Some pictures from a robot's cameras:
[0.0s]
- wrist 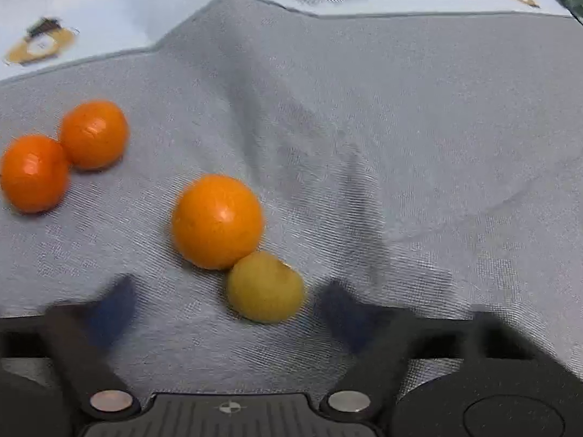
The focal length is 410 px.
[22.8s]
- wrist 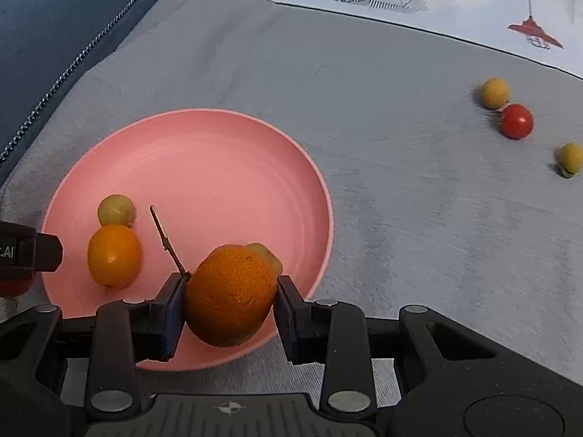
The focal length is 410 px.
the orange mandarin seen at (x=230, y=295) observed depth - 0.122 m
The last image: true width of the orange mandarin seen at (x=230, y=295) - 0.027 m
